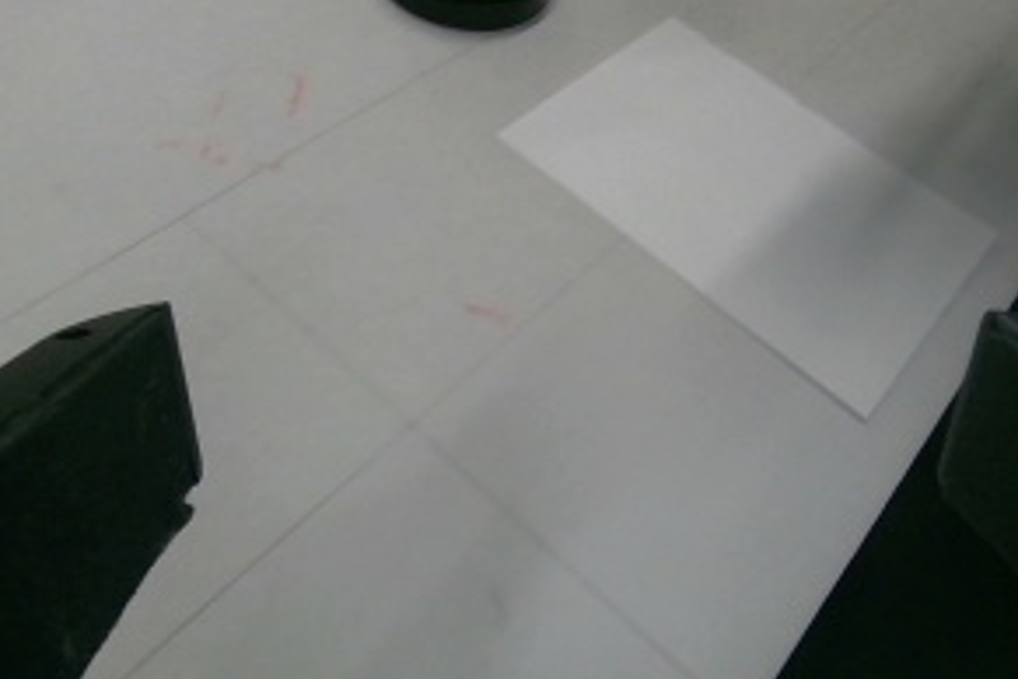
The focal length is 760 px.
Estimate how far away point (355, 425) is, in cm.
19.2
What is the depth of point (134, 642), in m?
0.159
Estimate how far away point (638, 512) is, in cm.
19.4
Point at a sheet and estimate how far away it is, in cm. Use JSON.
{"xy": [746, 204], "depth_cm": 25.4}
